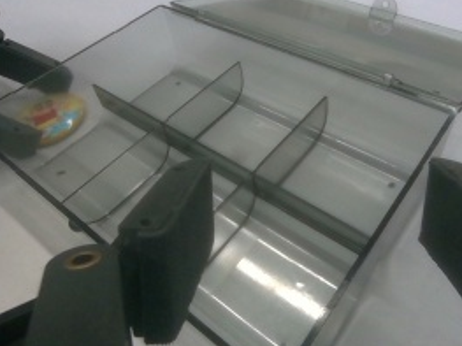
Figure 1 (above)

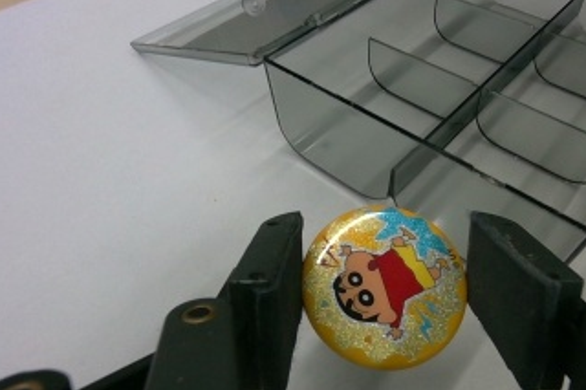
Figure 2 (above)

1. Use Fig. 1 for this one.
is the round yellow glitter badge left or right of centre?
Left.
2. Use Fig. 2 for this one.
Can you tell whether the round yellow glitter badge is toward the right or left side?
Right.
